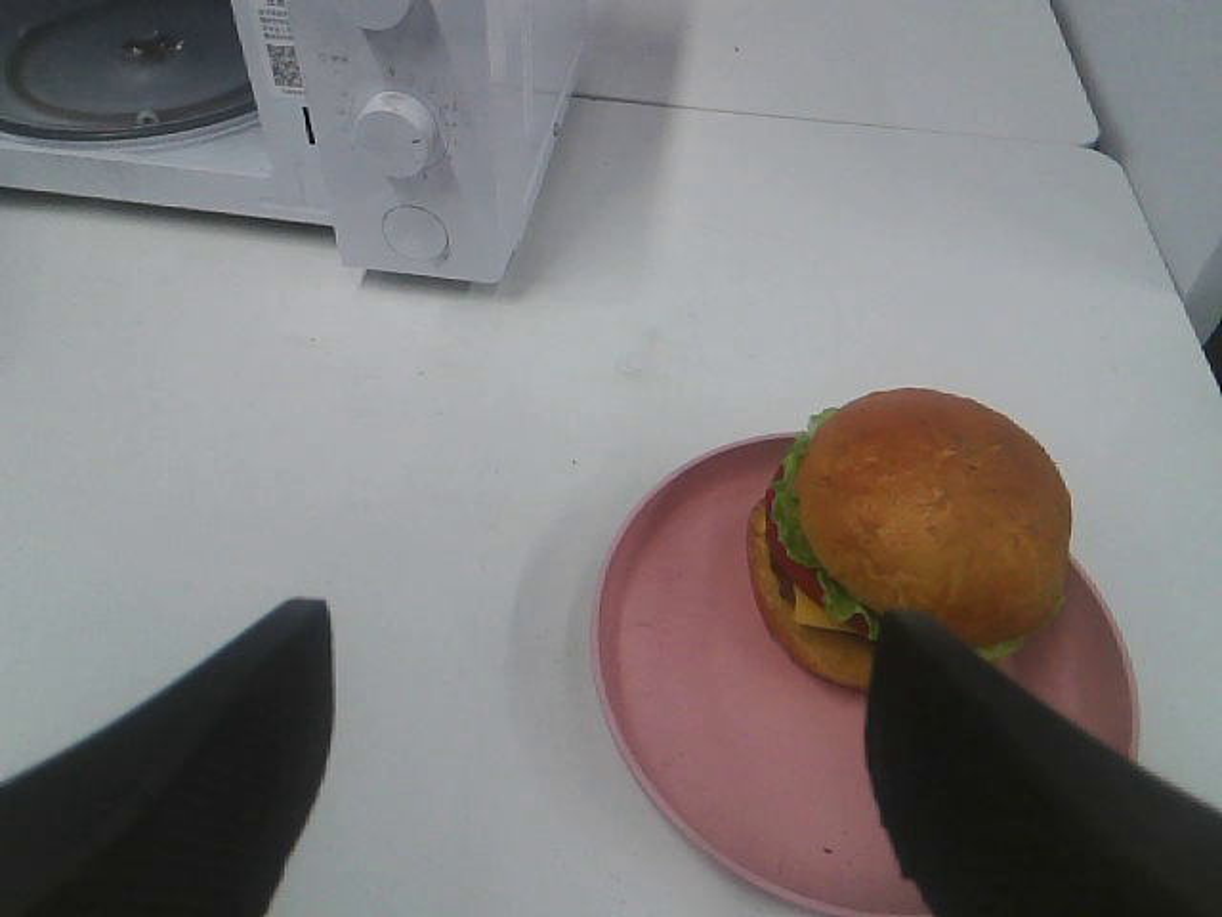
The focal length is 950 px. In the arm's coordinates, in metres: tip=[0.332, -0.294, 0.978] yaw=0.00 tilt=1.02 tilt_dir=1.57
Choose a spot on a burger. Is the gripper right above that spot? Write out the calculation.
Burger: pixel (915, 537)
Spot straight below the gripper: below the picture
Error right in the picture: about 0.103 m
Error up in the picture: about 0.111 m
Picture right, in the arm's axes = (cos(yaw), sin(yaw)) = (cos(0.00), sin(0.00)) = (1.000, 0.000)
Picture up, in the arm's axes = (-sin(yaw), cos(yaw)) = (0.000, 1.000)
Move = error right * picture right + error up * picture up = 0.103 * (1.000, 0.000) + 0.111 * (0.000, 1.000) = (0.103, 0.111) m
Goal = tip + move = (0.332, -0.294) + (0.103, 0.111) = (0.435, -0.183) m
Distance to move = sqrt(0.103^2 + 0.111^2) = 0.151 m
Lined up (within 0.02 m)? 0.151 >= 0.02, so no
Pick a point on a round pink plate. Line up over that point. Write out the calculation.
Round pink plate: pixel (764, 747)
Spot straight below the gripper: below the picture
Error right in the picture: about 0.062 m
Error up in the picture: about 0.074 m
Picture right, in the arm's axes = (cos(yaw), sin(yaw)) = (cos(0.00), sin(0.00)) = (1.000, 0.000)
Picture up, in the arm's axes = (-sin(yaw), cos(yaw)) = (0.000, 1.000)
Move = error right * picture right + error up * picture up = 0.062 * (1.000, 0.000) + 0.074 * (0.000, 1.000) = (0.062, 0.074) m
Goal = tip + move = (0.332, -0.294) + (0.062, 0.074) = (0.394, -0.220) m
Distance to move = sqrt(0.062^2 + 0.074^2) = 0.097 m
Lined up to begin with (within 0.02 m)? 0.097 >= 0.02, so no
